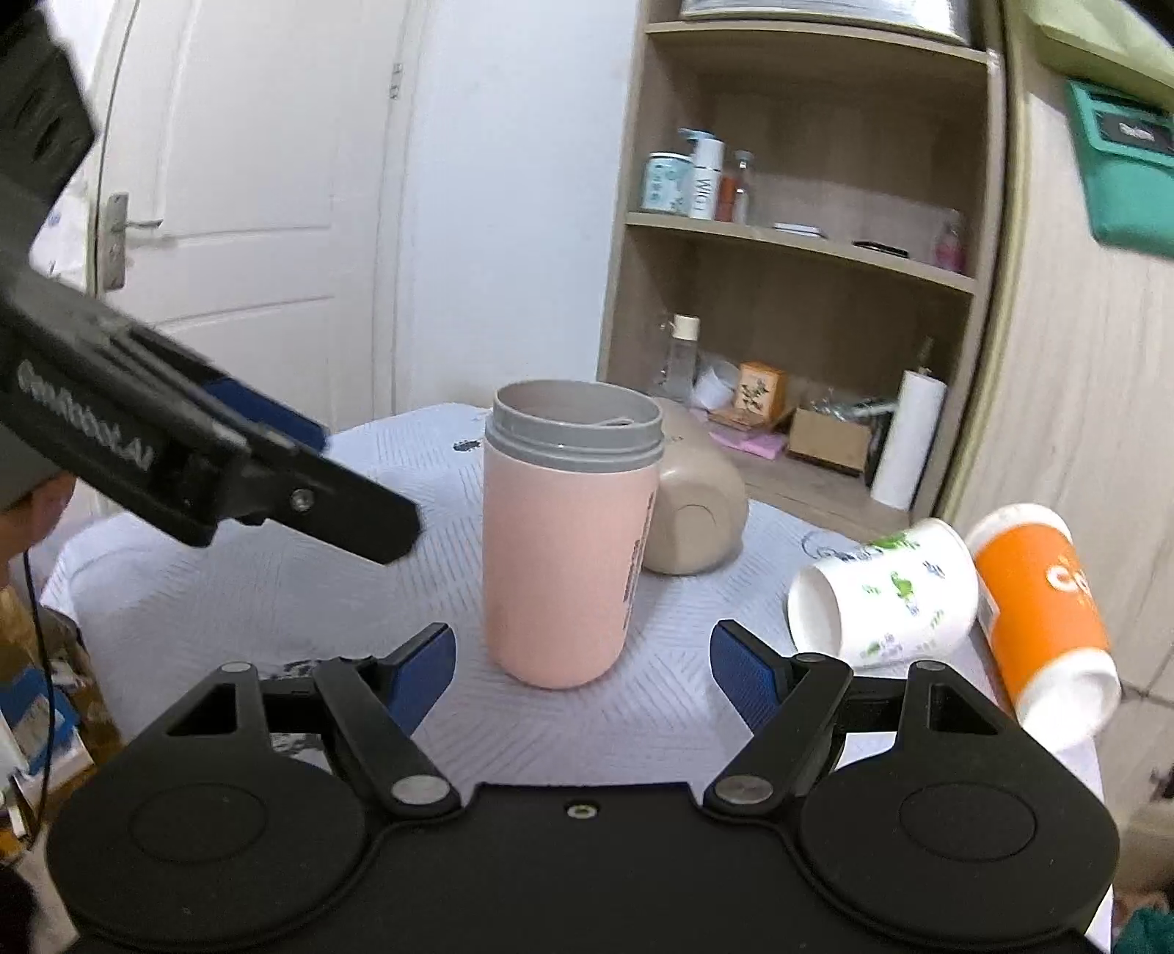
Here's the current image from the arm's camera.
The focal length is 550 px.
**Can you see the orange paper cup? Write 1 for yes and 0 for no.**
1

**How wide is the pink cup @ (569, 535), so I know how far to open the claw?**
About 57 mm, judging by the image.

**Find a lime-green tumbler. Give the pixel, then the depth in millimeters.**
I don't see any lime-green tumbler in this image.

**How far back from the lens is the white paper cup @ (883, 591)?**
It's about 215 mm away.

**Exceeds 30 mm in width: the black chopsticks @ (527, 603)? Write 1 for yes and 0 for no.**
This photo doesn't show any black chopsticks.

